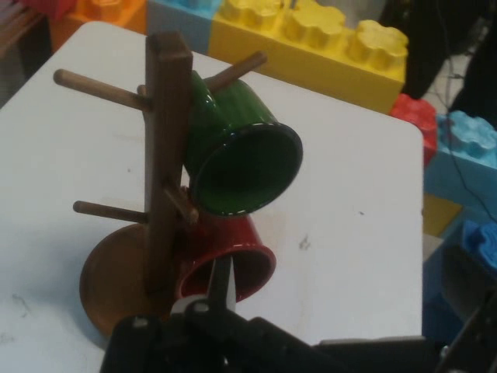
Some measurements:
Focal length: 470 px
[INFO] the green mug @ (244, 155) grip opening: 8.5 centimeters
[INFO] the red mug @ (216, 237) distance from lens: 41.4 centimeters
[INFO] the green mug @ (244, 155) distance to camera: 38.4 centimeters
